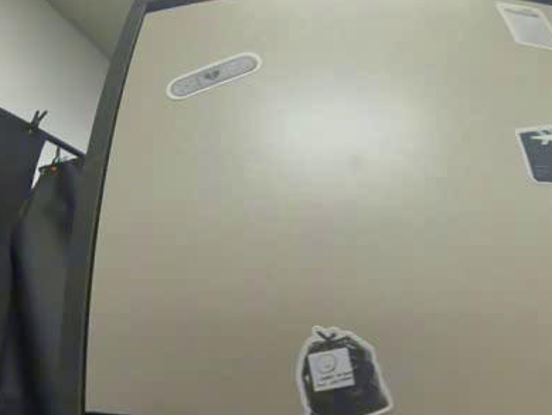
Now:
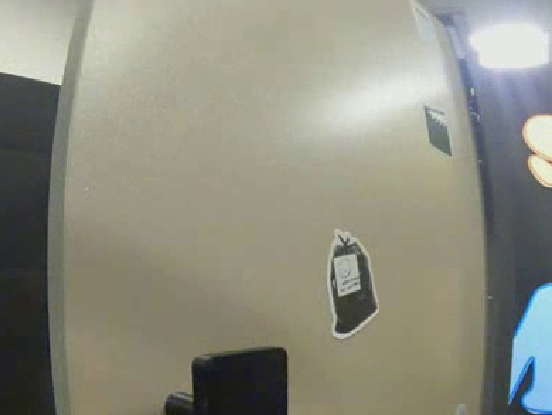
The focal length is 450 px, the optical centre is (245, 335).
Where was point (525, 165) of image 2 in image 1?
hidden
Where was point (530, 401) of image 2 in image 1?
out of view
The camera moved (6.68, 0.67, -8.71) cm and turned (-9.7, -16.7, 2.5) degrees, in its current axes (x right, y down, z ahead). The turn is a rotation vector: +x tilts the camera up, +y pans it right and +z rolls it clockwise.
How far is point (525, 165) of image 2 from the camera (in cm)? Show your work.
Match in image 1: hidden, so can't triangulate
Estimated depth: about 80.4 cm
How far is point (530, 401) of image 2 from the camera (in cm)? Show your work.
Match in image 1: out of view, so can't triangulate
Estimated depth: about 72.7 cm
